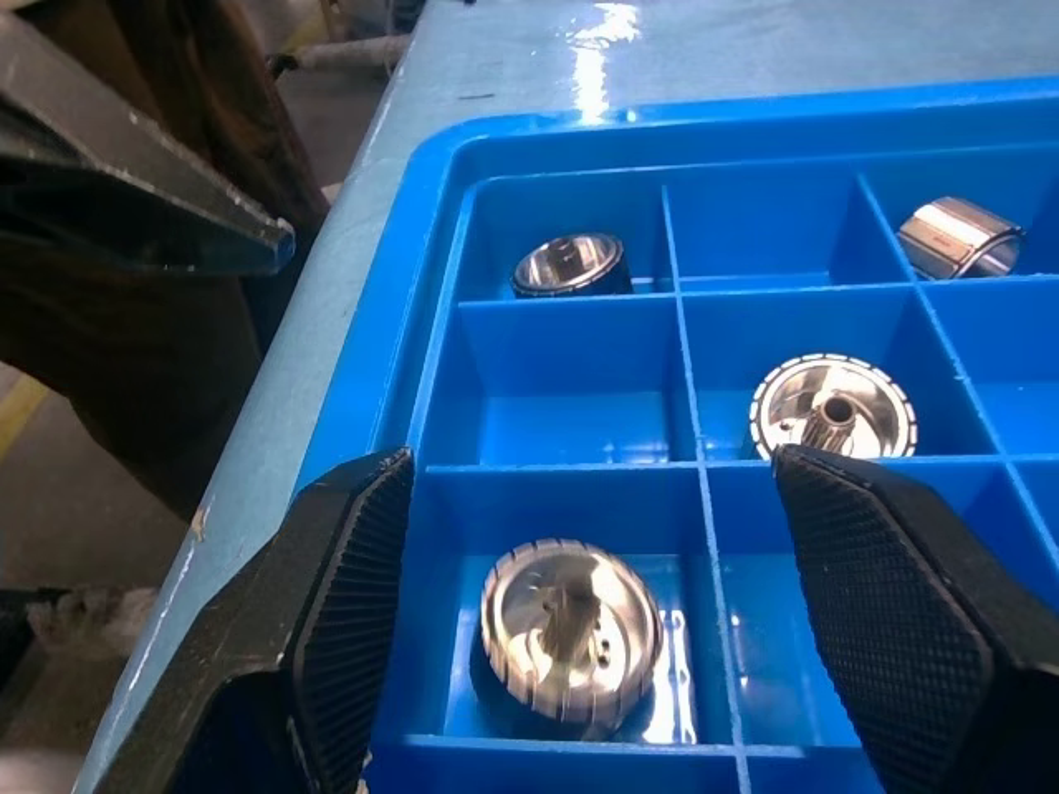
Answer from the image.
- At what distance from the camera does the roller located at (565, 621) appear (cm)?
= 12.8
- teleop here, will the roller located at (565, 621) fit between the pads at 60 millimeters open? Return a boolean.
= true
